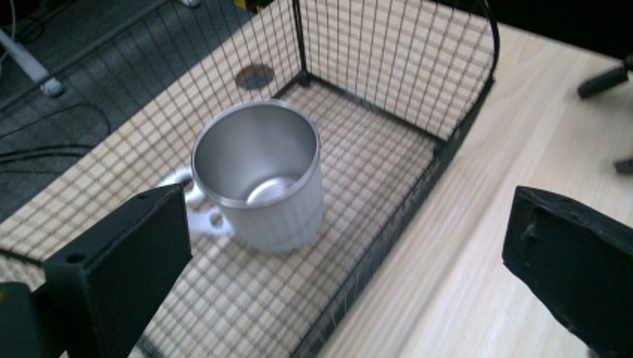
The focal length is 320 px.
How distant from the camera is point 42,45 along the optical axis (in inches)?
62.70

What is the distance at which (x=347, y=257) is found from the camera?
0.284 metres

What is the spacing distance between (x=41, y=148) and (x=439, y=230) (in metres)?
1.525

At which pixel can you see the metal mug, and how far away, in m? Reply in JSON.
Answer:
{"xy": [257, 175], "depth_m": 0.314}

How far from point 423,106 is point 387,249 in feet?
0.582

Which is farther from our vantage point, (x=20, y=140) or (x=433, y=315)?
(x=20, y=140)

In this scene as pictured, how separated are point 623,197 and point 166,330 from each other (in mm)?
421

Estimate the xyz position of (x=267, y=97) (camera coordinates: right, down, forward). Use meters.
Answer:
(-0.056, -0.097, 0.389)

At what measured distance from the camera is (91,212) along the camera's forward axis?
0.330 m

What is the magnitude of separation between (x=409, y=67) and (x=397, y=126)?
9.6 centimetres

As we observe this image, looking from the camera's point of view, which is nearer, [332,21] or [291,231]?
[291,231]

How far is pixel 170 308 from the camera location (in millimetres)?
272

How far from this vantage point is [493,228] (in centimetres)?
28.9

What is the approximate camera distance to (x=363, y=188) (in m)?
0.318

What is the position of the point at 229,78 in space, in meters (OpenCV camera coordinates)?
(-0.112, -0.131, 0.420)

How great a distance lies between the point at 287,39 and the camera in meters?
0.448

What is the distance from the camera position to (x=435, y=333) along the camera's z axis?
9.88 inches

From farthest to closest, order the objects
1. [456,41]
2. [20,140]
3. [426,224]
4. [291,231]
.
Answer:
[20,140]
[456,41]
[426,224]
[291,231]
